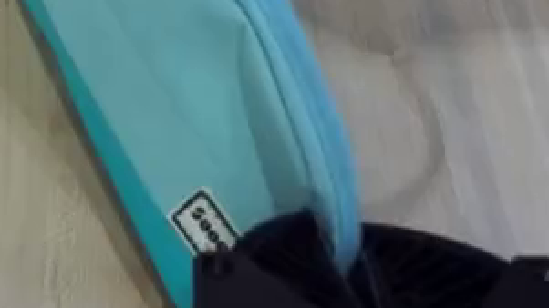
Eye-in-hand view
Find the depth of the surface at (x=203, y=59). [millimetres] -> 205 millimetres
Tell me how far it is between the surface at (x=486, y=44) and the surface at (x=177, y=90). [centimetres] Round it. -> 21 centimetres
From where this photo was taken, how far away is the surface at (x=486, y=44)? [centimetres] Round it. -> 36 centimetres
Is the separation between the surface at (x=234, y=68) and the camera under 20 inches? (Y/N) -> Y
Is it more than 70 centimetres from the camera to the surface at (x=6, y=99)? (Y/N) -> N
